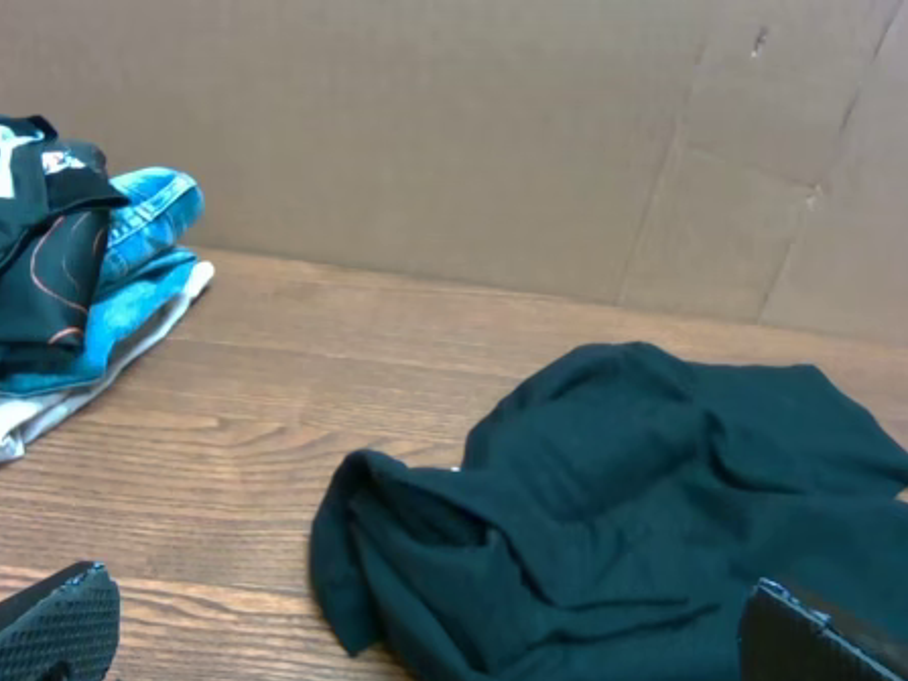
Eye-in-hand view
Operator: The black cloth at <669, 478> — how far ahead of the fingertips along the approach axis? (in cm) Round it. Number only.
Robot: 26
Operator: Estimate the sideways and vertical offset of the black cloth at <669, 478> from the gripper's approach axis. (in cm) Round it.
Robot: right by 14 and down by 16
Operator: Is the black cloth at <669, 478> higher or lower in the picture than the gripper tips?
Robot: higher
